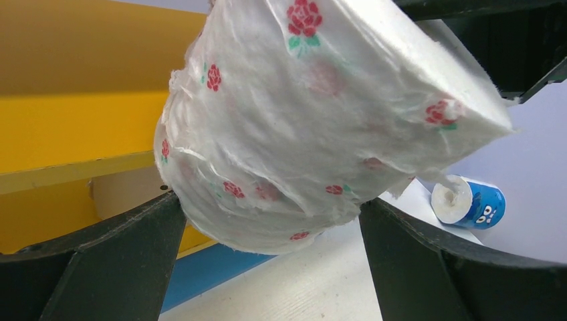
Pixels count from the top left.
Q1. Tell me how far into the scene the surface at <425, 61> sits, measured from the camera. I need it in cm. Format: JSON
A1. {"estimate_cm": 6.9}

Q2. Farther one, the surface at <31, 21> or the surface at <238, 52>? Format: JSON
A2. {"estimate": "surface at <31, 21>"}

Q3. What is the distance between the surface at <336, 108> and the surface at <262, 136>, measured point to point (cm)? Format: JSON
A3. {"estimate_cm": 2.4}

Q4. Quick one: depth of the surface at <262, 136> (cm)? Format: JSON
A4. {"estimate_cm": 8.7}

